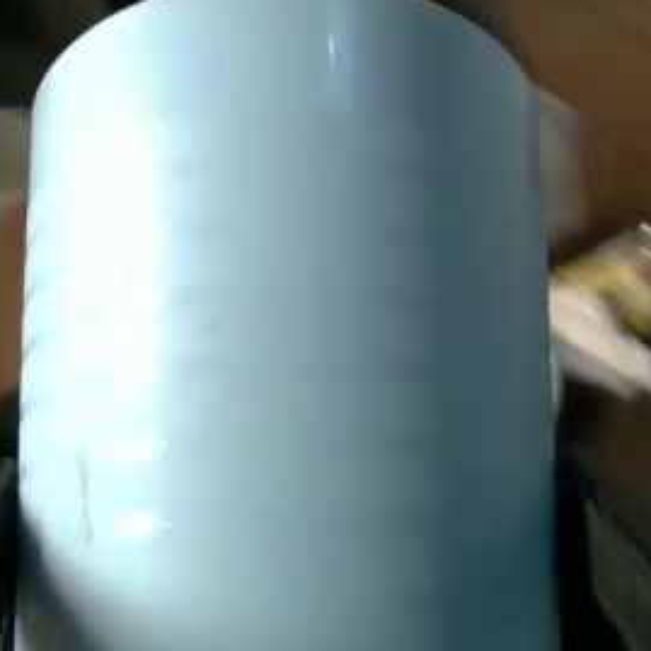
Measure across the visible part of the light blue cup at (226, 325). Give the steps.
True size ~ 6.0 cm
Endpoints: (25, 325), (545, 325)
Size in the image = 545 - 25 = 520 px
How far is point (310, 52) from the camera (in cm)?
8.1
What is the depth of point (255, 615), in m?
0.070
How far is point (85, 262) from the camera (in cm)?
8.4
